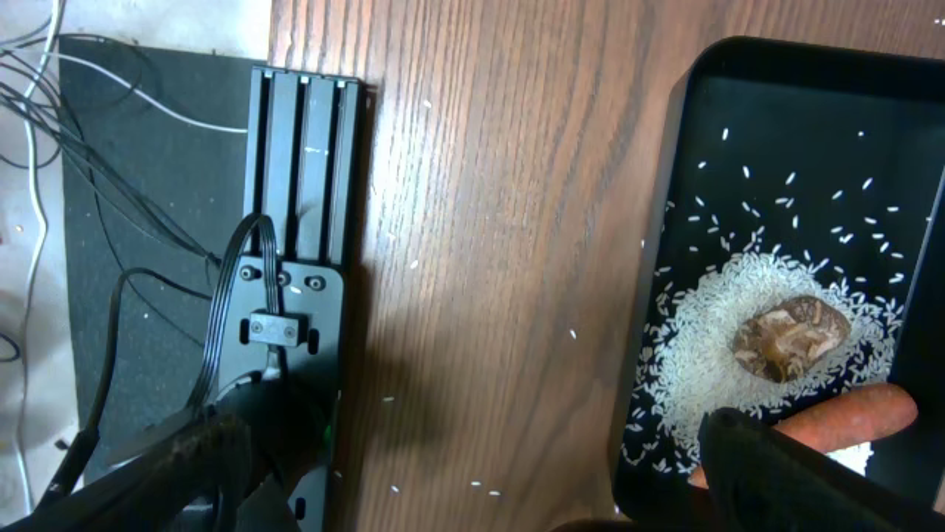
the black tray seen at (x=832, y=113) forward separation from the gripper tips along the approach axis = 21.0 cm
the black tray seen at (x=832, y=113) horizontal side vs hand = Right
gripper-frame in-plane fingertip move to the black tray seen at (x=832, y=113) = Right by 20.2 cm, up by 3.2 cm
